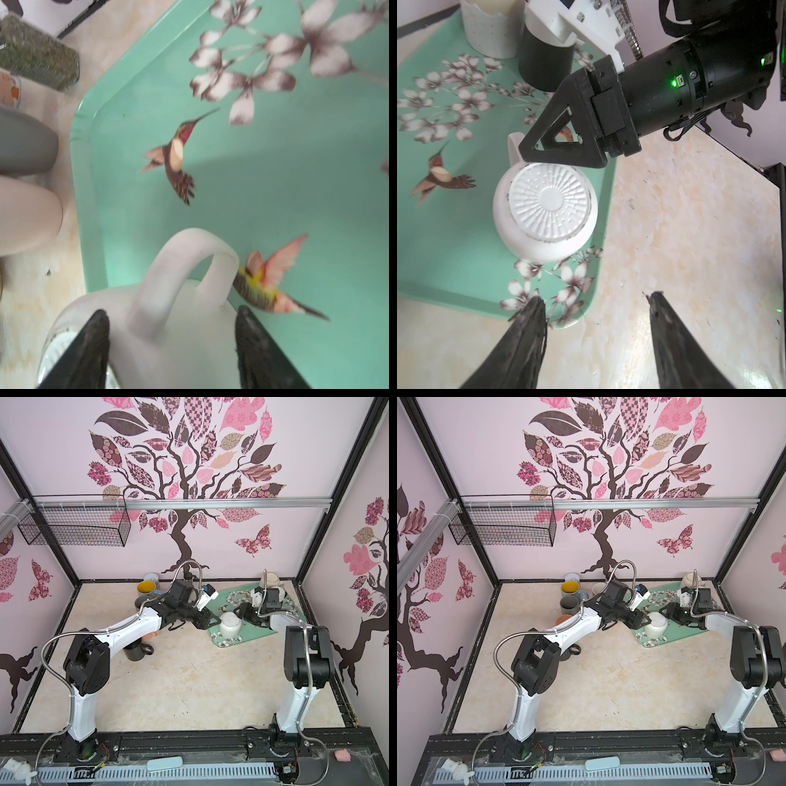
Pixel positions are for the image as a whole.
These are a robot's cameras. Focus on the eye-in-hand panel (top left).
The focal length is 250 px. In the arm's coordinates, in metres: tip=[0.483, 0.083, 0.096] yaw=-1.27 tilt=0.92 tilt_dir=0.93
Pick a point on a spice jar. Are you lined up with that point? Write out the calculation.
Spice jar: pixel (24, 47)
Where the gripper would land if lowered vertically: (167, 320)
Gap right in the image ≈ -0.188 m
Gap up in the image ≈ 0.209 m
Image right, in the arm's axes = (cos(yaw), sin(yaw)) = (cos(-1.27), sin(-1.27)) = (0.296, -0.955)
Image up, in the arm's axes = (-sin(yaw), cos(yaw)) = (0.955, 0.296)
Move = gap right × image right + gap up × image up = -0.188 × (0.296, -0.955) + 0.209 × (0.955, 0.296) = (0.144, 0.241) m
Target = tip + move = (0.483, 0.083) + (0.144, 0.241) = (0.627, 0.324) m
Distance to move = √(0.144² + 0.241²) = 0.281 m
Lined up (within 0.02 m)? 0.281 ≥ 0.02, so no
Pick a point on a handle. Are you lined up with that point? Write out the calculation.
Handle: pixel (186, 268)
Where the gripper would land if lowered vertically: (167, 320)
Gap right in the image ≈ 0.008 m
Gap up in the image ≈ 0.018 m
Image right, in the arm's axes = (cos(yaw), sin(yaw)) = (cos(-1.27), sin(-1.27)) = (0.296, -0.955)
Image up, in the arm's axes = (-sin(yaw), cos(yaw)) = (0.955, 0.296)
Move = gap right × image right + gap up × image up = 0.008 × (0.296, -0.955) + 0.018 × (0.955, 0.296) = (0.020, -0.002) m
Target = tip + move = (0.483, 0.083) + (0.020, -0.002) = (0.503, 0.081) m
Distance to move = √(0.020² + (-0.002)²) = 0.02010 m
Lined up (within 0.02 m)? 0.02010 ≥ 0.02, so no
